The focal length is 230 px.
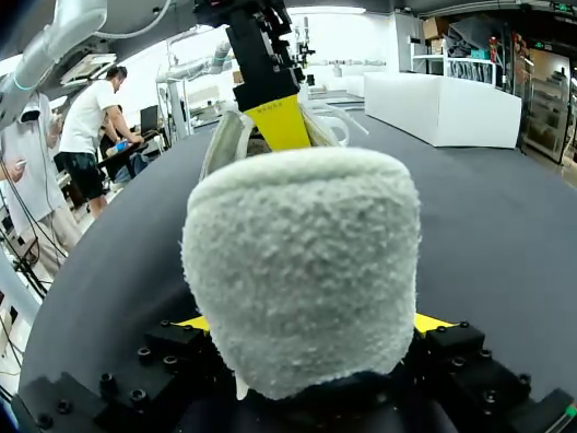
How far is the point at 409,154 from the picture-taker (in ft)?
1.10

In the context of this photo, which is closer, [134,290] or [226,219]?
[226,219]

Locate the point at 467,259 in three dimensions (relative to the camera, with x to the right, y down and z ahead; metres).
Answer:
(0.142, 0.033, 0.141)

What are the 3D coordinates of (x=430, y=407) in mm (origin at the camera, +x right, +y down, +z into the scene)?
(64, 90, 64)

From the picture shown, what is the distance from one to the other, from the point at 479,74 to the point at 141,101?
227.29 inches

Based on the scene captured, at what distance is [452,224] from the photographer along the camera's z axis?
0.18 m

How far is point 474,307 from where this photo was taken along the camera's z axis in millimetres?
106

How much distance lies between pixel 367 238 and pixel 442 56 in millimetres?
4469

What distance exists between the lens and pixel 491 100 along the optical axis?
289 mm

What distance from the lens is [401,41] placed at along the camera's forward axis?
3263 mm

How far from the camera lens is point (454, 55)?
2222 mm

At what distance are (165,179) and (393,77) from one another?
550 mm

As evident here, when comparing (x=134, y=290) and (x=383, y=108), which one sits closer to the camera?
(x=134, y=290)

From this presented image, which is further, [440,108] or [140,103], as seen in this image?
[140,103]

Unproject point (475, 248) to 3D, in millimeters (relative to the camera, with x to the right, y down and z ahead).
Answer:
(158, 26, 146)

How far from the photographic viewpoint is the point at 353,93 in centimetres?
139.5

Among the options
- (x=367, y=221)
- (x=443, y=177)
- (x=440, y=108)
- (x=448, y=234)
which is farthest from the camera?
(x=440, y=108)

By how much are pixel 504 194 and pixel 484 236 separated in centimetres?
12.7

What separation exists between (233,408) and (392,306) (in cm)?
9.8

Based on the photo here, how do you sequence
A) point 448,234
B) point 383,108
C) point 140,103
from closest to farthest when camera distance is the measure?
point 448,234 < point 383,108 < point 140,103

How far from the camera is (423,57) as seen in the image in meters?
3.10

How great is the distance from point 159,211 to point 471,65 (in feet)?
12.75

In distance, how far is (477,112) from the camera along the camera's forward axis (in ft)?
1.02
